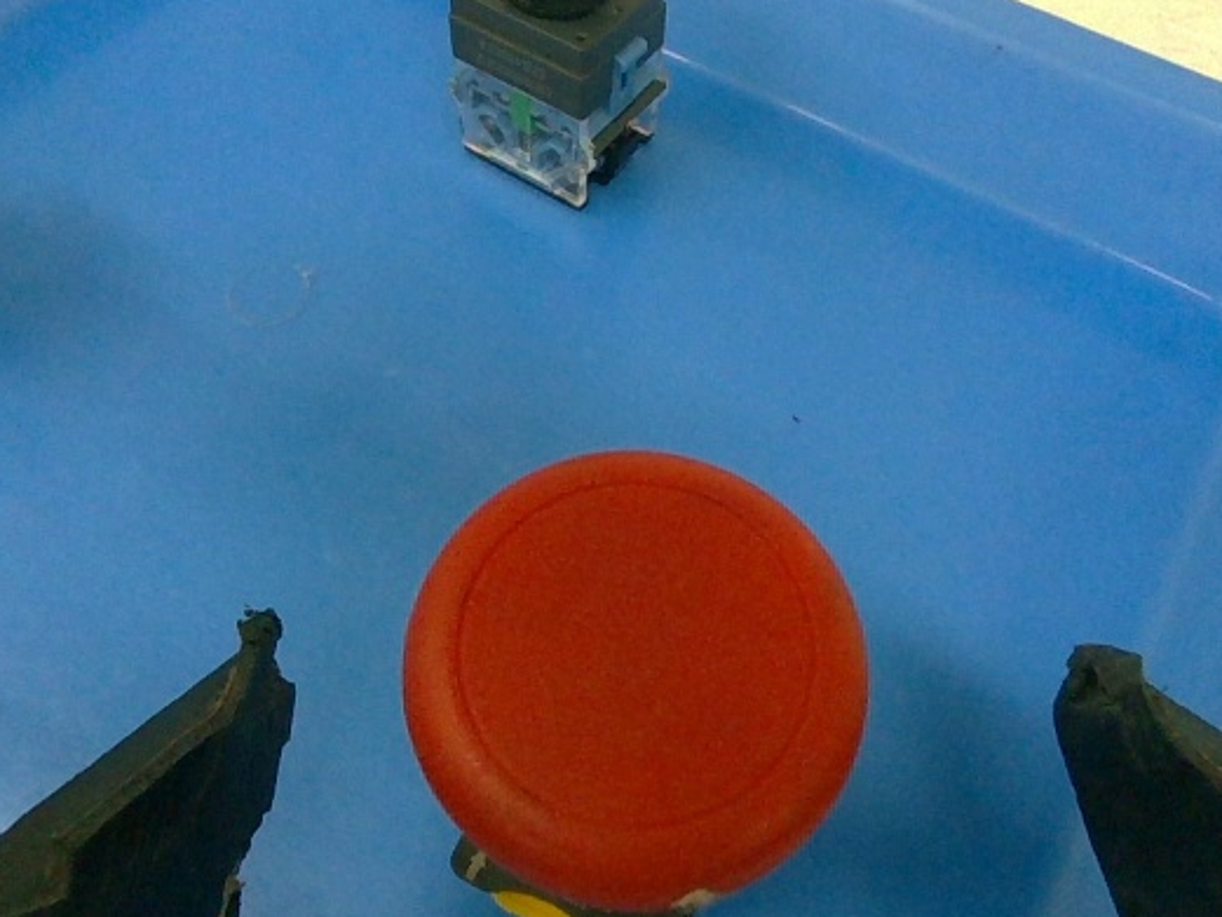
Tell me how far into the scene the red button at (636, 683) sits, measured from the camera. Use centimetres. About 7.7 cm
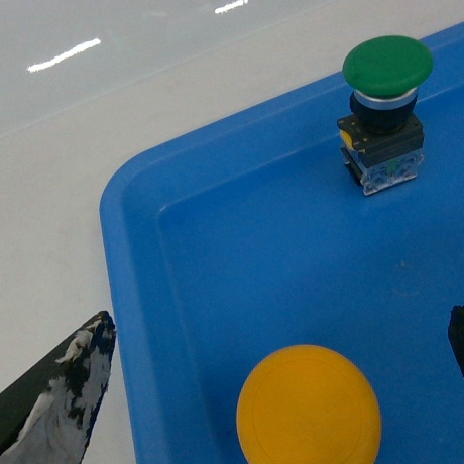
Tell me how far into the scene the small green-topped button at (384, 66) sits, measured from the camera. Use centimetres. About 17.9 cm
